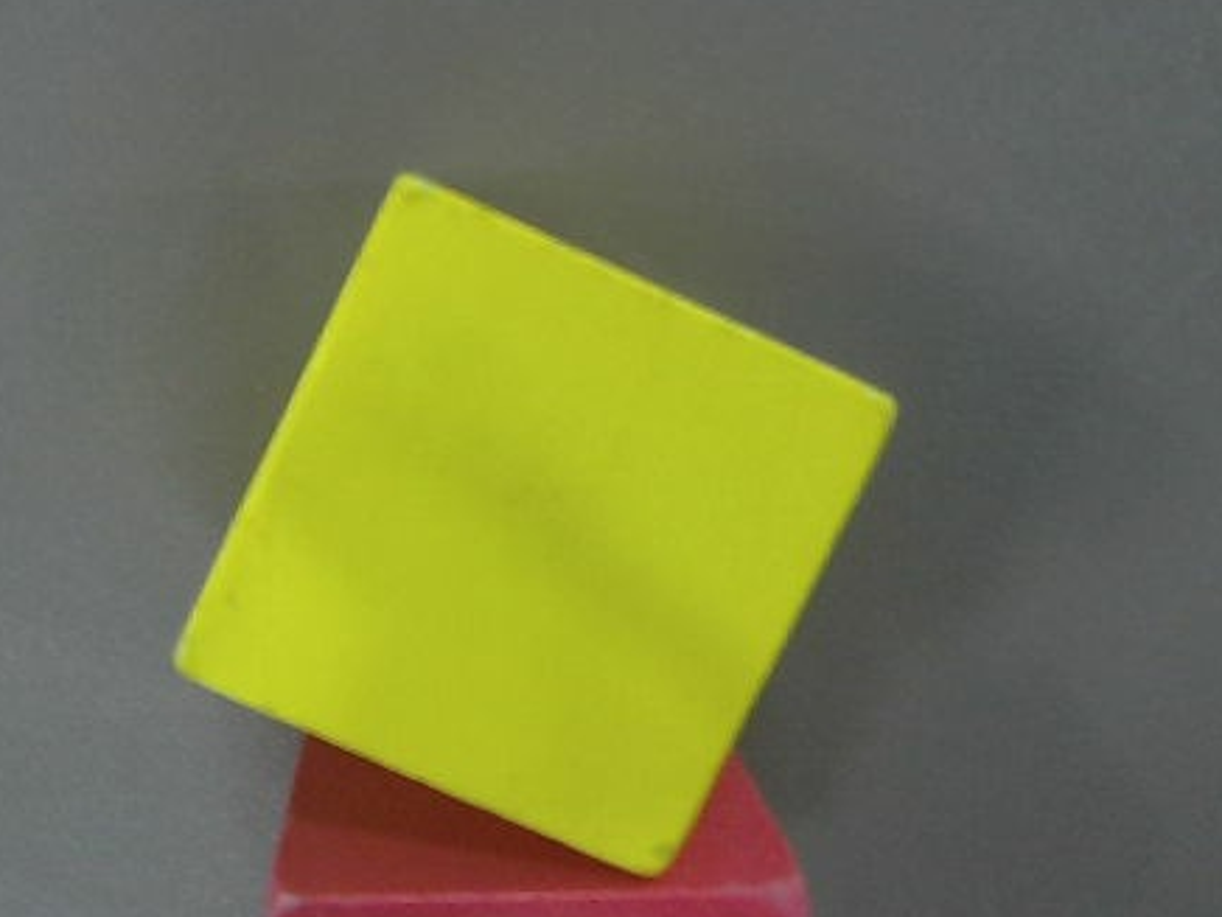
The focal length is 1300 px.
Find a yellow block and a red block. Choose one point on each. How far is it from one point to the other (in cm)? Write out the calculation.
Yellow block: pixel (550, 500), depth ~ 11.8 cm
Red block: pixel (393, 873), depth ~ 11.9 cm
Gap across the image ~ 3.7 cm
Depth gap = 11.9 - 11.8 = 0.1 cm
Total distance = sqrt(gap across the image**2 + depth gap**2) = sqrt(3.7**2 + 0.1**2) = 3.7 cm
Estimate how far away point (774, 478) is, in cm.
11.8
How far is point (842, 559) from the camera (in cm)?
17.1
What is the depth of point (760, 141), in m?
0.167
